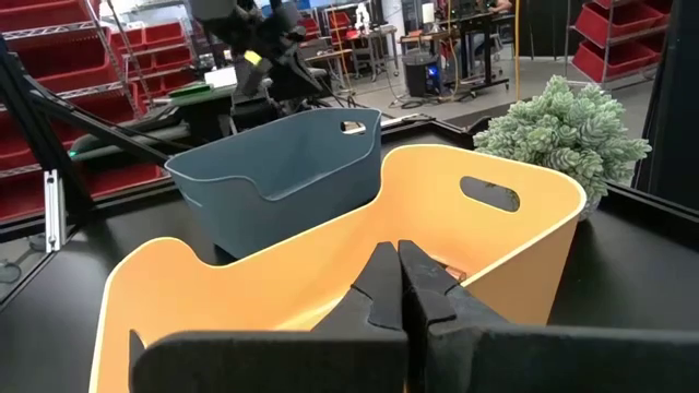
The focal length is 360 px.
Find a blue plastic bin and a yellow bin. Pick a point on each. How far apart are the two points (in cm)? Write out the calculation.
Blue plastic bin: pixel (268, 181), depth ≈ 53.3 cm
Yellow bin: pixel (273, 293), depth ≈ 30.4 cm
Difference in the image plane ≈ 12.2 cm
Depth difference = 53.3 - 30.4 = 22.9 cm
Total distance = √(difference in the image plane² + depth difference²) = √(12.2² + 22.9²) = 25.9 cm
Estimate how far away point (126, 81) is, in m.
2.02
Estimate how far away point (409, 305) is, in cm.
7.8
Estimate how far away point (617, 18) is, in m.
3.58
